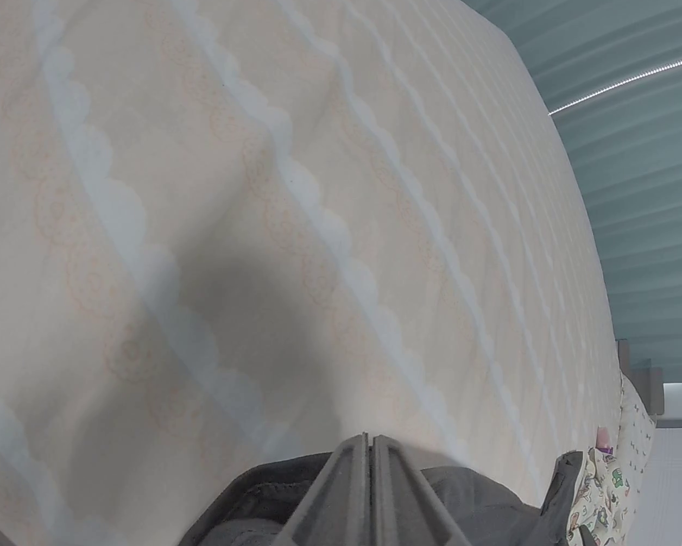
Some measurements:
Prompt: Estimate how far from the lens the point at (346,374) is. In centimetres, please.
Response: 12.7cm

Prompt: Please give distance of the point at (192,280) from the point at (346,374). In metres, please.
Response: 0.078m

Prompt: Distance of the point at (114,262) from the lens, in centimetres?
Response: 8.3cm

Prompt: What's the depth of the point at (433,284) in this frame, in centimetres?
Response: 17.4cm

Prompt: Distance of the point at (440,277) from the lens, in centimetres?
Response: 18.0cm

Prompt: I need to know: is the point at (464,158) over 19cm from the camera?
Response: yes

